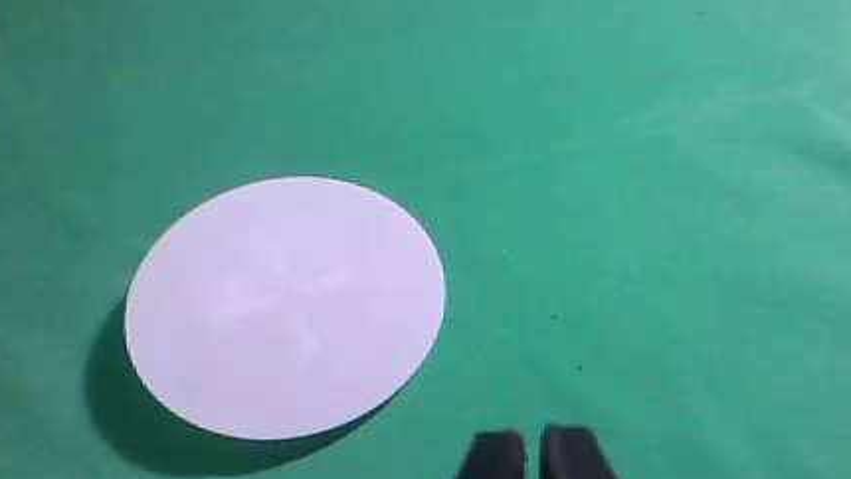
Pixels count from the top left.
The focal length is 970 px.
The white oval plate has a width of 5 inches.
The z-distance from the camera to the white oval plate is 15 inches.
